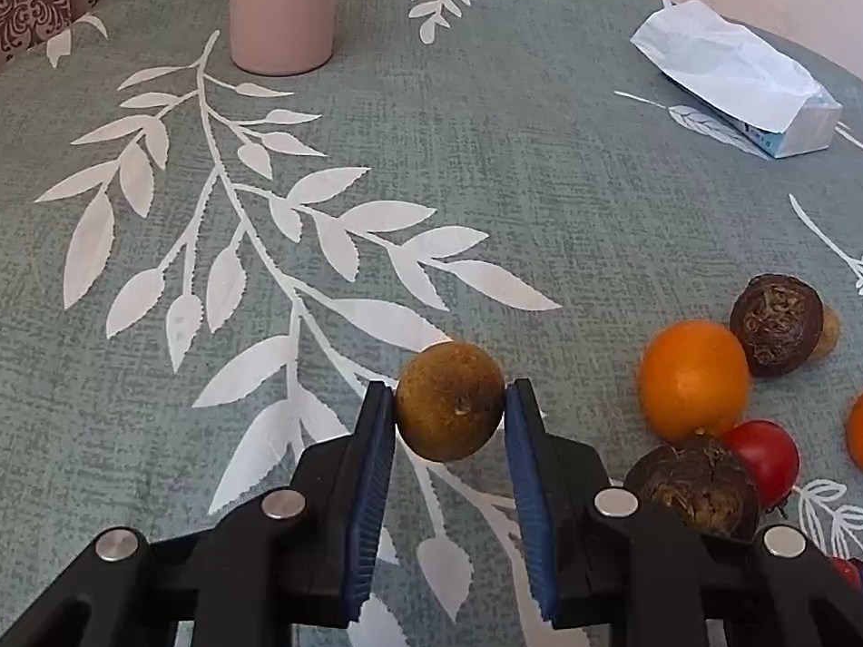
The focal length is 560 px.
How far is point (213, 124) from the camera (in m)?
0.247
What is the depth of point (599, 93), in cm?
34.2
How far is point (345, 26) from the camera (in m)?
0.363
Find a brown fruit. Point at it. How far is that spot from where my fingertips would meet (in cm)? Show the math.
Where the fingertips would meet: pixel (446, 401), depth ≈ 13.1 cm
Brown fruit: pixel (452, 387), depth ≈ 11.6 cm
Ahead = object depth - fingertip depth = 11.6 - 13.1 = -1.5 cm
Right of the fingertips ≈ 0.1 cm
Down from the fingertips ≈ -0.7 cm
Distance = sqrt(ahead^2 + right^2 + down^2) = sqrt((-1.5)^2 + 0.1^2 + (-0.7)^2) = 1.7 cm
